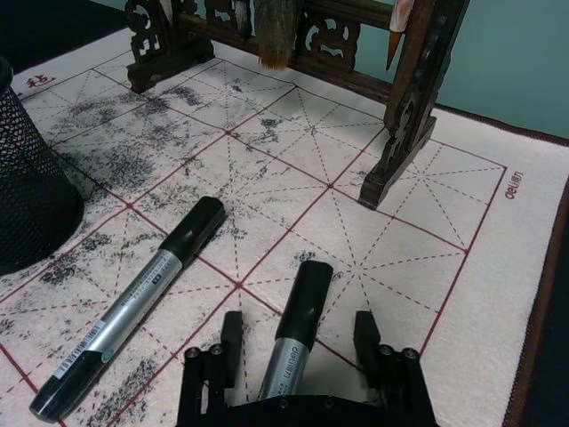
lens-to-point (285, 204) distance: 24.2 cm
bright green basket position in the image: no bright green basket visible
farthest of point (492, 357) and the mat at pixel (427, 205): the mat at pixel (427, 205)
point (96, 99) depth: 32.9 cm
